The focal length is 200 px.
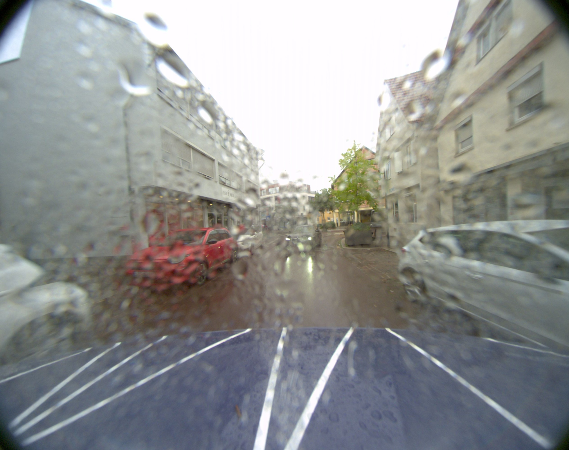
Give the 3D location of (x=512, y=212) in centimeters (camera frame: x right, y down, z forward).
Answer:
(704, -46, 619)

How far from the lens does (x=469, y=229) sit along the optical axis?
8.56 meters

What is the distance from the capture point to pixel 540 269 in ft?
6.69

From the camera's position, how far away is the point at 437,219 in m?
10.8

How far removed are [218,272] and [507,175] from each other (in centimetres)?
979

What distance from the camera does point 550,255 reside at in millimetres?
1951

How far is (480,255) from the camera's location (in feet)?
8.51

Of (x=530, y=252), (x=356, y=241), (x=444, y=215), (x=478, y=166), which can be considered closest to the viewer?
(x=530, y=252)

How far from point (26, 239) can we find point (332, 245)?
15892mm

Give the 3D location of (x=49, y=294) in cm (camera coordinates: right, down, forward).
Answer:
(-266, 75, 226)

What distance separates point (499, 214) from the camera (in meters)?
9.03

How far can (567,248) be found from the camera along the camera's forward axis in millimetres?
2132

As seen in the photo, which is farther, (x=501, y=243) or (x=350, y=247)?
(x=350, y=247)

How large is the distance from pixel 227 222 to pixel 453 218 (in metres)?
14.7

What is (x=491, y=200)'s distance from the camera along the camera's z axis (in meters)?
7.26

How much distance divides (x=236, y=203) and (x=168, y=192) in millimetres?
7219

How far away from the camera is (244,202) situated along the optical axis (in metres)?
17.8

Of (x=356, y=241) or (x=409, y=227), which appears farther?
(x=409, y=227)

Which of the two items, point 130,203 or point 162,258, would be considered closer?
point 162,258

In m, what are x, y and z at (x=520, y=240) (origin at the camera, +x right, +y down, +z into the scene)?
(2.77, 0.16, 2.36)

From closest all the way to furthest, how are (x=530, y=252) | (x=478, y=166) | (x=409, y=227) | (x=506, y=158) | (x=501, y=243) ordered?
(x=530, y=252)
(x=501, y=243)
(x=506, y=158)
(x=478, y=166)
(x=409, y=227)

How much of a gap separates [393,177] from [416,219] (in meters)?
4.15

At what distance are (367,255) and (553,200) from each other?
5.80 metres
